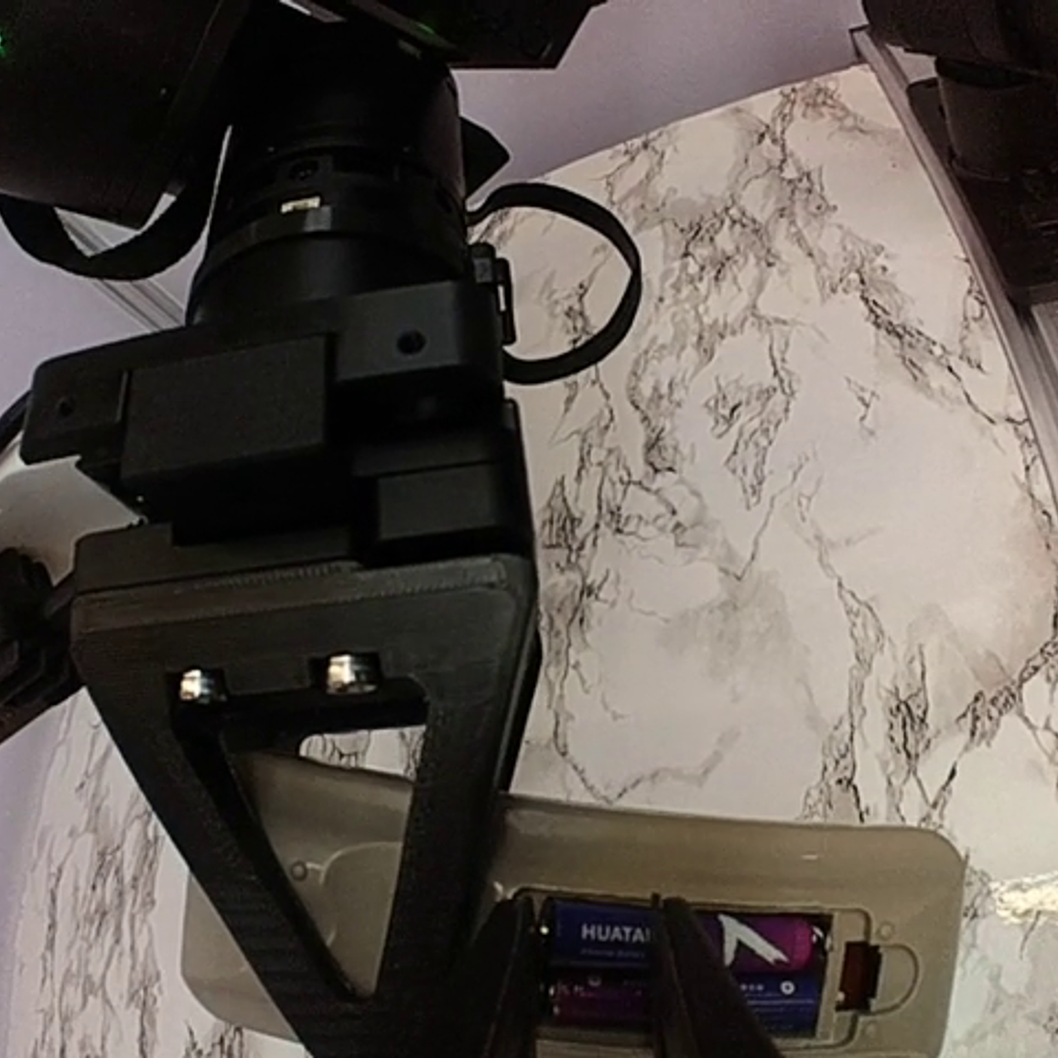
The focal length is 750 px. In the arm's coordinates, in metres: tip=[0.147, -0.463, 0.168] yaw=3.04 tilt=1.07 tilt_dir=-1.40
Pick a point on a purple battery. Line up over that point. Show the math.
Purple battery: at (594, 935)
Going straight down, the gripper lands at: (617, 934)
Offset right in the image ≈ -0.004 m
Offset up in the image ≈ 0.000 m
Image right, in the arm's axes = (cos(yaw), sin(yaw)) = (cos(3.04), sin(3.04)) = (-0.995, 0.101)
Image up, in the arm's axes = (-sin(yaw), cos(yaw)) = (-0.101, -0.995)
Move = offset right · image right + offset up · image up = -0.004 · (-0.995, 0.101) + 0.000 · (-0.101, -0.995) = (0.004, 0.000) m
Goal = tip + move = (0.147, -0.463) + (0.004, 0.000) = (0.151, -0.463) m
Distance to move = √(0.004² + 0.000²) = 0.004 m
Lined up before the move (within 0.02 m)? 0.004 < 0.02, so yes
